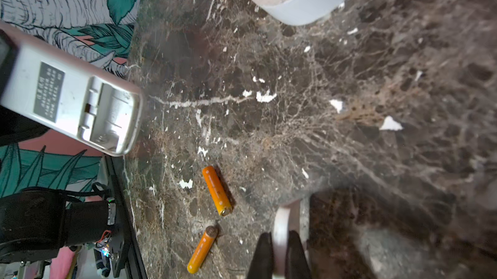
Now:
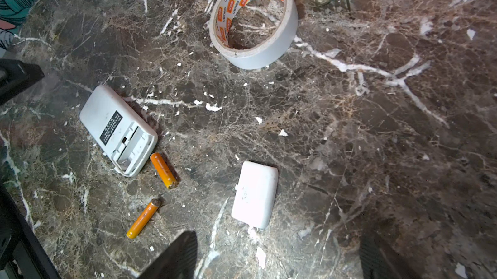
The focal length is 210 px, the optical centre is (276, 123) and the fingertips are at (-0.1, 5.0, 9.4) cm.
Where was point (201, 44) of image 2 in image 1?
[245, 13]
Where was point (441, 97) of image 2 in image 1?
out of view
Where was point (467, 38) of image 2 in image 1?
out of view
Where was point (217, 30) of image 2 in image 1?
out of view
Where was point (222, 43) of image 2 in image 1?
out of view
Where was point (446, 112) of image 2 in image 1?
out of view
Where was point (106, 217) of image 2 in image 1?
[176, 237]
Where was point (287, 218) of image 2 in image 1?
out of view
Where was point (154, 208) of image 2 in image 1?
[209, 239]
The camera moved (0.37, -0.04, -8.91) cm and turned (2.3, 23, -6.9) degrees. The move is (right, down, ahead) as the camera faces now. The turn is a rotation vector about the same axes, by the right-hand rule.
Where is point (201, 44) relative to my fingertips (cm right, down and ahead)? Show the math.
In image 1: (245, 13)
Lens distortion: small
Without the rotation = (245, 13) rotated by (-2.3, -23, 6.9) degrees = (166, 0)
Disparity in y = 0 - 44 = -44 px
Pixels from centre = 0 - 123 = -123 px
Depth = (focal length · move down - pixels from centre · move ahead) / disparity = (210 · (-0.04) - (-123) · (-8.91)) / (-44) = (-8.4 - 1095.93) / (-44) = -1104.33 / (-44) = 25.1 cm
Right of the camera ≈ -9.1 cm
Down from the camera ≈ -9.0 cm
Offset = (right, down, depth) - fingertips = (-9.1, -9.0, 25.1) - (-0.1, 5.0, 9.4) = (-9.0, -14.0, 15.7) cm
Would closing now pinch that exact spot? no
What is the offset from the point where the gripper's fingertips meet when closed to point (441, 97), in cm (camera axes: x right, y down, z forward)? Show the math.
In image 1: out of view, so can't triangulate
Depth ≈ 15.7 cm
Right of the camera = (x - centre x) · depth / focal length = (441 - 276) · 15.7 / 210 = 12.3 cm
Down from the camera = (y - centre y) · depth / focal length = (97 - 123) · 15.7 / 210 = -1.9 cm
Offset = (right, down, depth) - fingertips = (12.3, -1.9, 15.7) - (-0.1, 5.0, 9.4) = (12.4, -6.9, 6.3) cm
Would closing now pinch that exact spot? no
